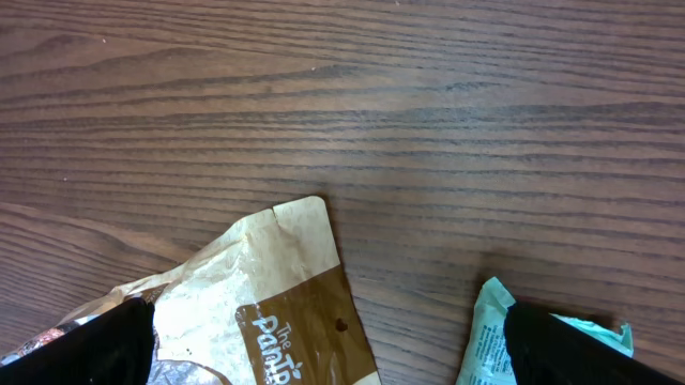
Lining the jaws up with the brown snack bag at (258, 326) requires a translation of 4.2 centimeters left and 6.8 centimeters down.
The brown snack bag lies ahead of the gripper tips, along the gripper axis, by 6.3 centimeters.
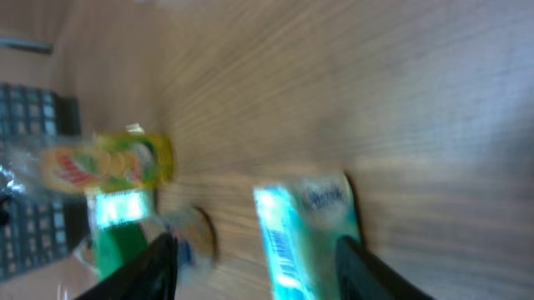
Lining the jaws up with the teal packet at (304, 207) requires a translation of 1.7 centimeters right and 0.0 centimeters up.
The teal packet lies ahead of the gripper tips, along the gripper axis, by 2.4 centimeters.
